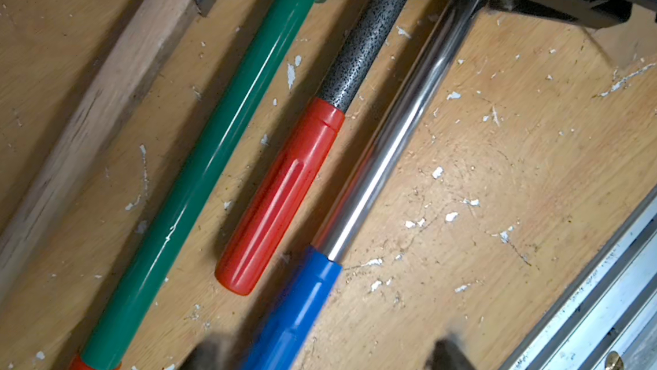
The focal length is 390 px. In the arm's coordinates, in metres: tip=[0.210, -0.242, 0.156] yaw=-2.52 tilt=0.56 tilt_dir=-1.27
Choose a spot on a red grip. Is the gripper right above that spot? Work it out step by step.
Red grip: pixel (281, 199)
Going straight down, the gripper lands at: (268, 246)
Gap right in the picture ≈ 0.007 m
Gap up in the picture ≈ 0.024 m
Picture right, in the arm's axes = (cos(yaw), sin(yaw)) = (cos(-2.52), sin(-2.52)) = (-0.813, -0.582)
Picture up, in the arm's axes = (-sin(yaw), cos(yaw)) = (0.582, -0.813)
Move = gap right · picture right + gap up · picture up = 0.007 · (-0.813, -0.582) + 0.024 · (0.582, -0.813) = (0.008, -0.024) m
Goal = tip + move = (0.210, -0.242) + (0.008, -0.024) = (0.218, -0.266) m
Length of the move = √(0.008² + (-0.024)²) = 0.025 m
Lined up (within 0.02 m)? 0.025 ≥ 0.02, so no
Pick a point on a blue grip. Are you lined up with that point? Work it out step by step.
Blue grip: pixel (283, 330)
Going straight down, the gripper lands at: (268, 246)
Gap right in the picture ≈ 0.009 m
Gap up in the picture ≈ -0.044 m
Picture right, in the arm's axes = (cos(yaw), sin(yaw)) = (cos(-2.52), sin(-2.52)) = (-0.813, -0.582)
Picture up, in the arm's axes = (-sin(yaw), cos(yaw)) = (0.582, -0.813)
Move = gap right · picture right + gap up · picture up = 0.009 · (-0.813, -0.582) + (-0.044) · (0.582, -0.813) = (-0.033, 0.031) m
Goal = tip + move = (0.210, -0.242) + (-0.033, 0.031) = (0.177, -0.211) m
Length of the move = √((-0.033)² + 0.031²) = 0.045 m
Lined up (within 0.02 m)? 0.045 ≥ 0.02, so no
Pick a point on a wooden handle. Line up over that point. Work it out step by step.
Wooden handle: pixel (84, 123)
Going straight down, the gripper lands at: (268, 246)
Gap right in the picture ≈ -0.096 m
Gap up in the picture ≈ 0.062 m
Picture right, in the arm's axes = (cos(yaw), sin(yaw)) = (cos(-2.52), sin(-2.52)) = (-0.813, -0.582)
Picture up, in the arm's axes = (-sin(yaw), cos(yaw)) = (0.582, -0.813)
Move = gap right · picture right + gap up · picture up = -0.096 · (-0.813, -0.582) + 0.062 · (0.582, -0.813) = (0.114, 0.005) m
Goal = tip + move = (0.210, -0.242) + (0.114, 0.005) = (0.324, -0.237) m
Length of the move = √(0.114² + 0.005²) = 0.114 m
Already lined up (within 0.02 m)? 0.114 ≥ 0.02, so no
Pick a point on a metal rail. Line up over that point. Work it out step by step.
Metal rail: pixel (650, 330)
Going straight down, the gripper lands at: (268, 246)
Gap right in the picture ≈ 0.278 m
Gap up in the picture ≈ -0.070 m
Picture right, in the arm's axes = (cos(yaw), sin(yaw)) = (cos(-2.52), sin(-2.52)) = (-0.813, -0.582)
Picture up, in the arm's axes = (-sin(yaw), cos(yaw)) = (0.582, -0.813)
Move = gap right · picture right + gap up · picture up = 0.278 · (-0.813, -0.582) + (-0.070) · (0.582, -0.813) = (-0.267, -0.105) m
Goal = tip + move = (0.210, -0.242) + (-0.267, -0.105) = (-0.057, -0.347) m
Length of the move = √((-0.267)² + (-0.105)²) = 0.287 m
Already lined up (within 0.02 m)? 0.287 ≥ 0.02, so no
